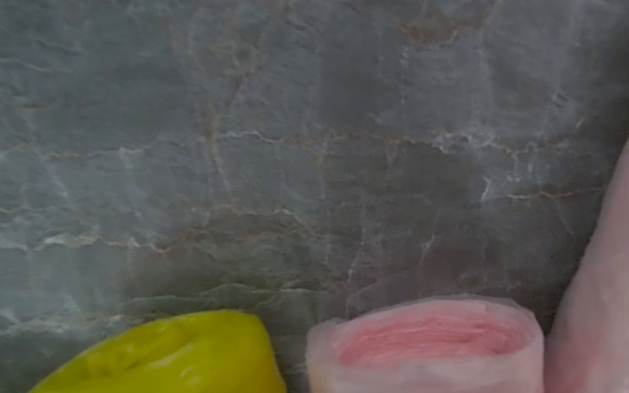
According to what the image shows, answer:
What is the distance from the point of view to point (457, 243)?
0.355 feet

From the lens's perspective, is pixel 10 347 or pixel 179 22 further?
pixel 10 347

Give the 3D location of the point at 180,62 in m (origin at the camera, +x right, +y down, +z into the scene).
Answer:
(-0.030, -0.030, 0.110)

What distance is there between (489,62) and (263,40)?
0.058 meters

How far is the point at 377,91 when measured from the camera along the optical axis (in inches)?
4.12

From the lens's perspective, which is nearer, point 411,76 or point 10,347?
point 411,76

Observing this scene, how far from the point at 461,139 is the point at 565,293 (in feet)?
0.166

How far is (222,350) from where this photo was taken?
95 millimetres

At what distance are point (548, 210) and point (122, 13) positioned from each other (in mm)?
119

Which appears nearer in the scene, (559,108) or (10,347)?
(559,108)

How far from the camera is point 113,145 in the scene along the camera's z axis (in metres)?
0.116

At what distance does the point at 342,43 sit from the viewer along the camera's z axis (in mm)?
104

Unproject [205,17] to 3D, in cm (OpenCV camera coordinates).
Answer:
(-2.4, -4.0, 10.8)

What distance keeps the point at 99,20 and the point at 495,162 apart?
0.103m

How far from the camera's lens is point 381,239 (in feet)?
0.364

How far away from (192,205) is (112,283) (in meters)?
0.030

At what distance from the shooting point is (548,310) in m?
0.108

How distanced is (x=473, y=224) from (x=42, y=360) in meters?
0.126

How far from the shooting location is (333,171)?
0.360ft

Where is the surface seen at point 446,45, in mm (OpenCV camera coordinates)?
(35, -37, 100)

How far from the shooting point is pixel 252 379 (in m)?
0.095
